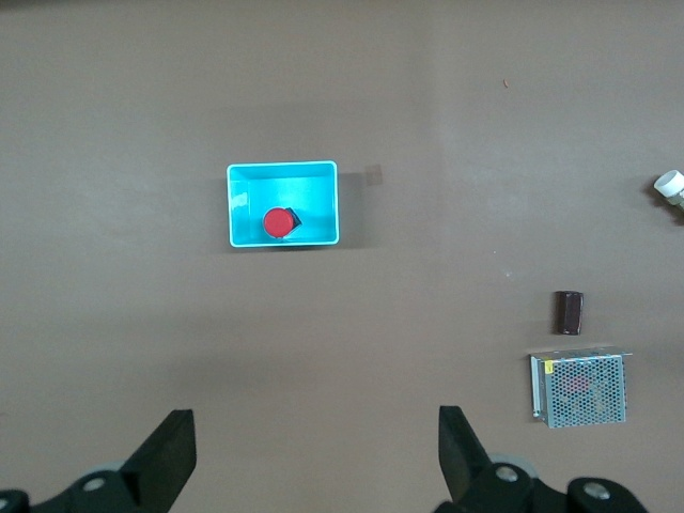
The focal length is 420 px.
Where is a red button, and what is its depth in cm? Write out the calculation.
Location: (279, 221)
Edge pixels: (268, 211), (289, 232)
Size in pixels = √((289 - 268)² + (232 - 211)²) = 30 px
Actual size ≈ 3.8 cm
Distance = focal length · actual size / size in pixels = 420 · 3.8 / 30 = 53.2 cm
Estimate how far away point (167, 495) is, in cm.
12.7
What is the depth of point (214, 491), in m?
0.64
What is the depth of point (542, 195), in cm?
59.9
